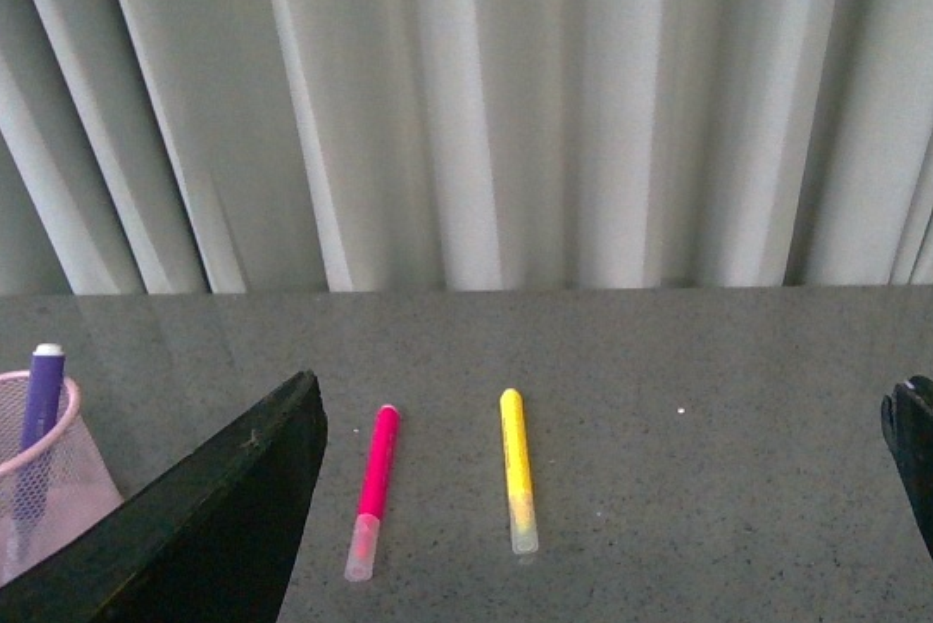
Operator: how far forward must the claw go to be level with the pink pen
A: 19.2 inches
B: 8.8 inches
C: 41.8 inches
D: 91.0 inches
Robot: B: 8.8 inches
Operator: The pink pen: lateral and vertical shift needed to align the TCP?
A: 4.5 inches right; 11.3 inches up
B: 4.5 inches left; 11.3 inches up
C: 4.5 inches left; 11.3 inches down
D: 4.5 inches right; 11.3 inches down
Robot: C: 4.5 inches left; 11.3 inches down
